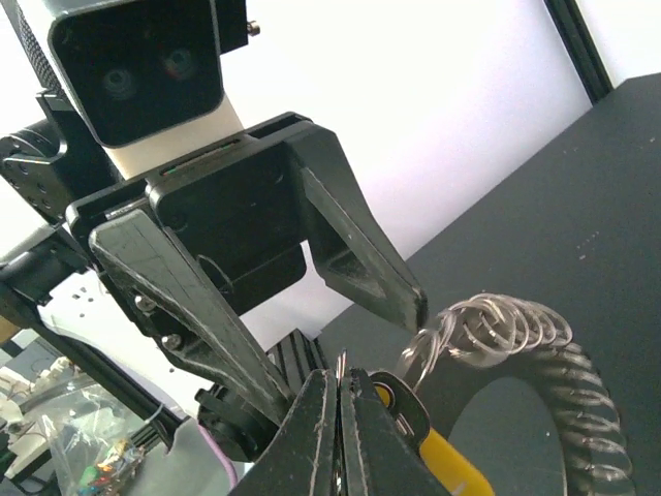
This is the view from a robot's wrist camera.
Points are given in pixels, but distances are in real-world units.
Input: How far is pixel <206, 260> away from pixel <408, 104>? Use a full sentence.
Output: The distance of pixel <206, 260> from pixel <408, 104> is about 634 mm.
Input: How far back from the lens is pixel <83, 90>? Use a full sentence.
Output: In this image, the depth of pixel <83, 90> is roughly 107 mm.
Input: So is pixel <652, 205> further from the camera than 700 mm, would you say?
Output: no
